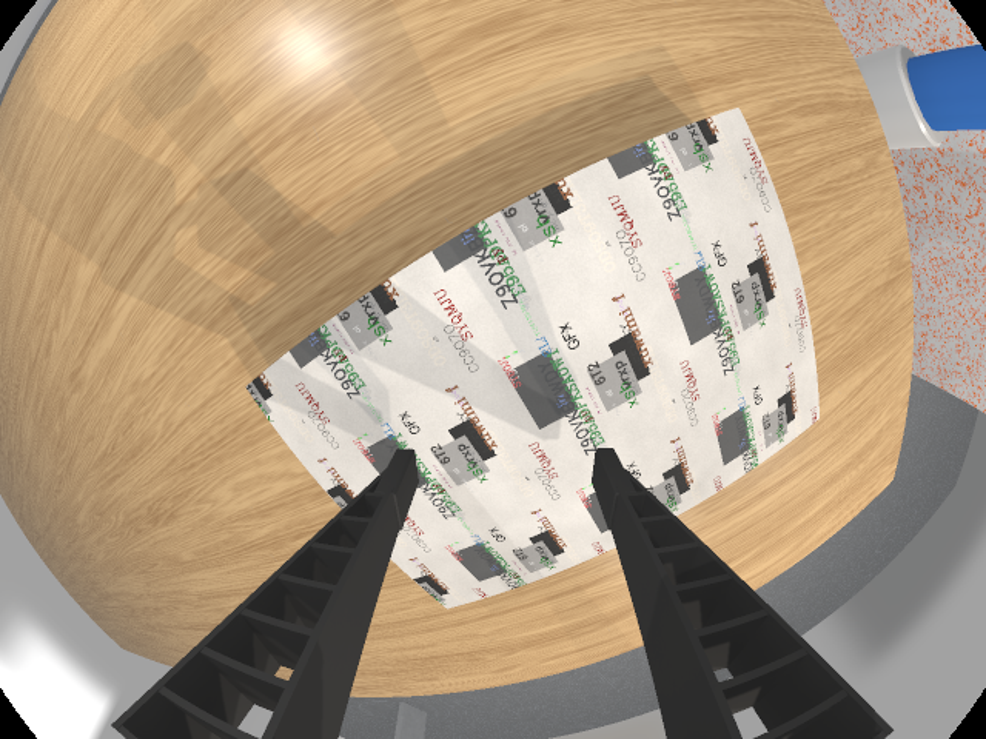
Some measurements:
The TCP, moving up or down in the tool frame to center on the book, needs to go 3 centimetres up.
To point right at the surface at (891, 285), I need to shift 28 centimetres to the right and 9 centimetres up.
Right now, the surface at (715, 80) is 21 centimetres from the gripper tips.
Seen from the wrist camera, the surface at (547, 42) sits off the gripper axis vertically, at 18 centimetres up.
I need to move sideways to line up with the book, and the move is 2 centimetres to the right.
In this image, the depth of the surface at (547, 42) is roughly 11 centimetres.
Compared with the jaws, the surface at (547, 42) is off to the right.
